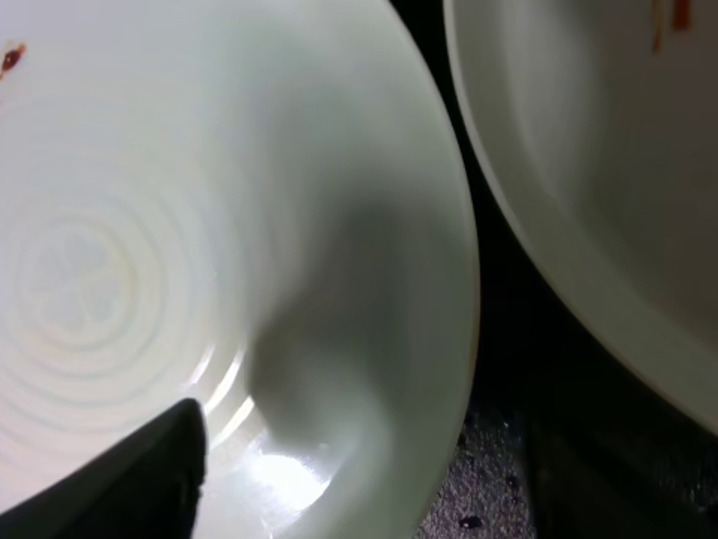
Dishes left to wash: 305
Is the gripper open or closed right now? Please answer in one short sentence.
The gripper is open, with its two fingers apart.
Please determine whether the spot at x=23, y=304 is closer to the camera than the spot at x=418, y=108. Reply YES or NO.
NO
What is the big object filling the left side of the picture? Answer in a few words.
A shiny white round dish
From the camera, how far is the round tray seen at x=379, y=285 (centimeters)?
around 10.0 centimeters
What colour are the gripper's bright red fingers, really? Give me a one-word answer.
Black
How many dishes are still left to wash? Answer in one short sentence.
There are 305 dishes left to wash.
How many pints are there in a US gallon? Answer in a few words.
Eight pints
